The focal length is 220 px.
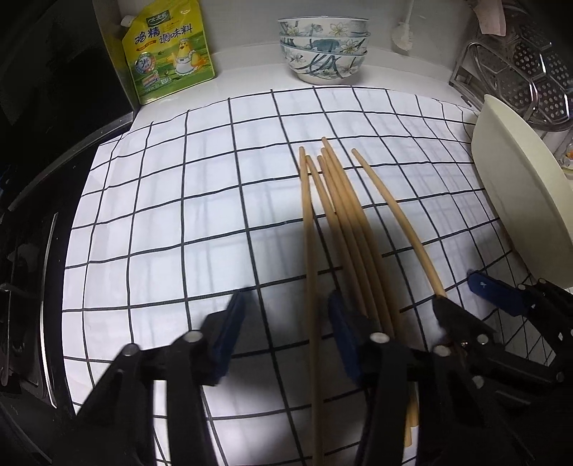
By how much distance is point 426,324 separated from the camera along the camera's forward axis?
118mm

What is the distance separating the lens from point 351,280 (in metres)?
0.13

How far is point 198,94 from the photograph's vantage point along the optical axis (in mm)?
242

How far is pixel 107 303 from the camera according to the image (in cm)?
11.8

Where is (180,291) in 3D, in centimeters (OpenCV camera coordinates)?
(-6.9, 3.3, 12.8)

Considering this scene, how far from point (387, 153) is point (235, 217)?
0.496 ft

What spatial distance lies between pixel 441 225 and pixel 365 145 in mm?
101

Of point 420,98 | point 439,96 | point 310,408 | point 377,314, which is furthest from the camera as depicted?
point 439,96

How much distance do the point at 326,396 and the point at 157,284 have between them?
0.13m

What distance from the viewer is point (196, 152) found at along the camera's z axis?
177 mm

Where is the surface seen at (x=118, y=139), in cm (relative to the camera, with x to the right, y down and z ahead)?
(-20.3, -12.2, 18.6)

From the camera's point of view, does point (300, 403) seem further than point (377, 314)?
No

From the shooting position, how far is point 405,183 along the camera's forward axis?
0.17 meters

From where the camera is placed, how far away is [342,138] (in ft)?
0.62

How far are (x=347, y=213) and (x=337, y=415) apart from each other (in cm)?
13.5

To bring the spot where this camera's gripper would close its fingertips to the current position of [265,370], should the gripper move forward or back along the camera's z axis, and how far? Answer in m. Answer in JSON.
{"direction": "back", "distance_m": 0.021}

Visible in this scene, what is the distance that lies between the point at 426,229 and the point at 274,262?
0.12 meters

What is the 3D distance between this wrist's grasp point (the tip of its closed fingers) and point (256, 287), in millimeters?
19

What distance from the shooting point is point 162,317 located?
0.394ft

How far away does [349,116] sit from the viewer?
199mm

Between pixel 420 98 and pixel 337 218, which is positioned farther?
pixel 420 98

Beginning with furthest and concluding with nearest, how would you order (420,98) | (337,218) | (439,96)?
1. (439,96)
2. (420,98)
3. (337,218)

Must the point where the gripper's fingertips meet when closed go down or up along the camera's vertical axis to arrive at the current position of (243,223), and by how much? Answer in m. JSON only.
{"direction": "up", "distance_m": 0.046}

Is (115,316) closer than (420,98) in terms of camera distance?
Yes

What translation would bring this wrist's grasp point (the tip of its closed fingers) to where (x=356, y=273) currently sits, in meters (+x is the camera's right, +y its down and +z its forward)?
(0.045, -0.014, 0.004)

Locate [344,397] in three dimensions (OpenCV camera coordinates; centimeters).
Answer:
(3.5, 9.3, 10.2)

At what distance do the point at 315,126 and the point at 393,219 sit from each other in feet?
0.38
